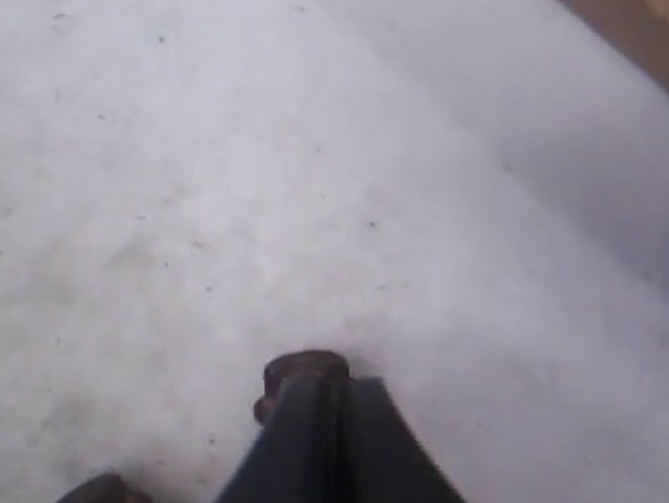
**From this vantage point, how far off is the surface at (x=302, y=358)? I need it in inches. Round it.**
Roughly 6 inches

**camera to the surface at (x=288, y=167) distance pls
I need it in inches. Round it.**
Roughly 6 inches

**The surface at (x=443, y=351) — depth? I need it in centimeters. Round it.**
Roughly 16 centimeters

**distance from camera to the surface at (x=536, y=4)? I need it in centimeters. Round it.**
Roughly 16 centimeters

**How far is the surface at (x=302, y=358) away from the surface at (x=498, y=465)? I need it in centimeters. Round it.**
Roughly 4 centimeters

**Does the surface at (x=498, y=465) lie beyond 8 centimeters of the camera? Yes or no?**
Yes

